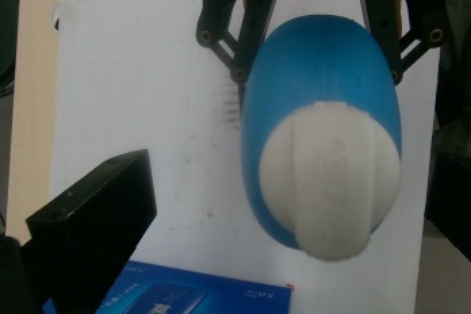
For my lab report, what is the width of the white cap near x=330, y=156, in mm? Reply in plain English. That'd be about 35 mm.
